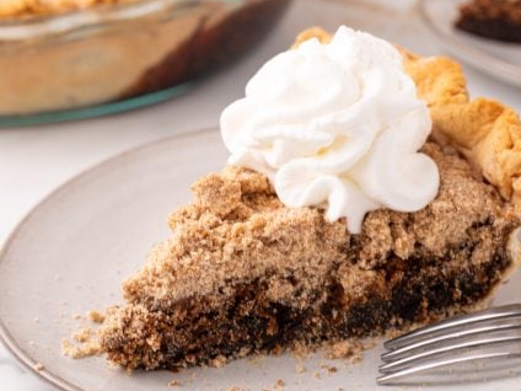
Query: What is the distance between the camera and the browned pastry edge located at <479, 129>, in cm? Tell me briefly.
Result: 46.2 cm, roughly.
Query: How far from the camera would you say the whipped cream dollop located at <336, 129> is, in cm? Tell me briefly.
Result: Close to 43.2 cm.
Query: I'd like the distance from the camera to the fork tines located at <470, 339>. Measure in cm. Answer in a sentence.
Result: It's 41.1 cm away.
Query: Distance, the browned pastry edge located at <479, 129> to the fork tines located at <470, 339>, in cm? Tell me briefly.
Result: Straight line: 7.2 cm.
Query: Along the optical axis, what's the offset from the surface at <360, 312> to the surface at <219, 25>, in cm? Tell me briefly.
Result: About 13.0 cm further away.
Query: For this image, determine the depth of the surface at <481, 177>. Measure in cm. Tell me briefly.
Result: Maybe 45.2 cm.
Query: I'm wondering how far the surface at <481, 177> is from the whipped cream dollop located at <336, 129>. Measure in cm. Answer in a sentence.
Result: My estimate is 4.6 cm.
